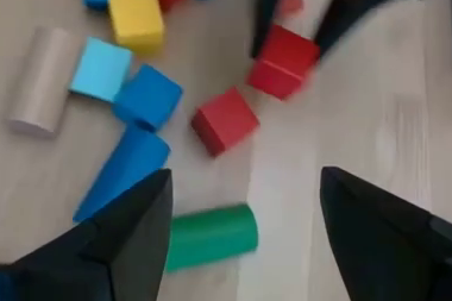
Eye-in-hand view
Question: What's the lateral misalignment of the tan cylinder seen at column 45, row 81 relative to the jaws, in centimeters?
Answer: My estimate is 10.4 cm to the left.

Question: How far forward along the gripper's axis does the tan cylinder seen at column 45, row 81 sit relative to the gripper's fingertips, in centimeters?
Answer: Approximately 11.6 cm.

